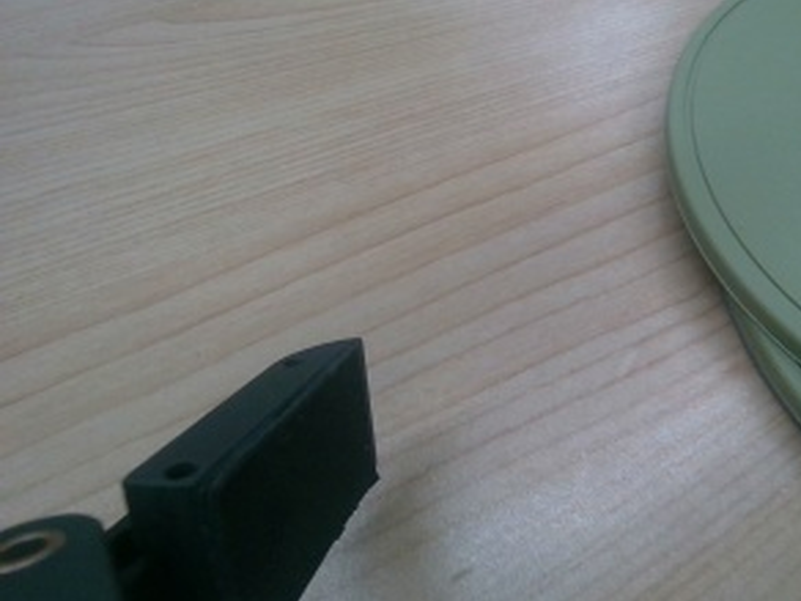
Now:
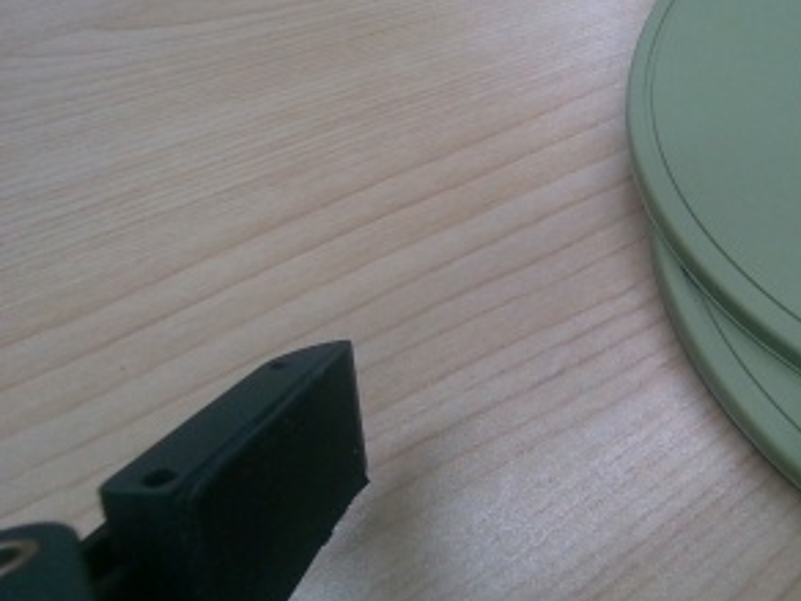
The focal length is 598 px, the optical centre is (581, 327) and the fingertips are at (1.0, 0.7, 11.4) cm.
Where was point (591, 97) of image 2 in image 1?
[627, 114]
